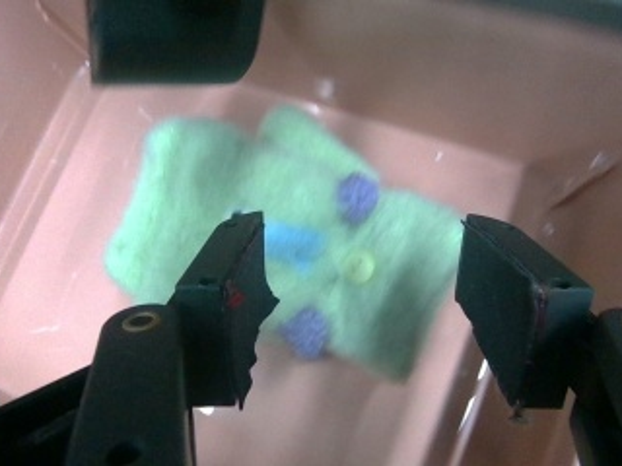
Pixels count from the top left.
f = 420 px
How far away from the viewer does point column 378, row 164 sit?
1) 51 centimeters
2) 11 centimeters
3) 30 centimeters
4) 18 centimeters
Answer: 4) 18 centimeters
How far away from the viewer does the glove at column 302, row 263 sit?
1) 14 centimeters
2) 7 centimeters
Answer: 1) 14 centimeters
How far away from the viewer does point column 82, row 138 sit?
1) 11 centimeters
2) 22 centimeters
Answer: 2) 22 centimeters
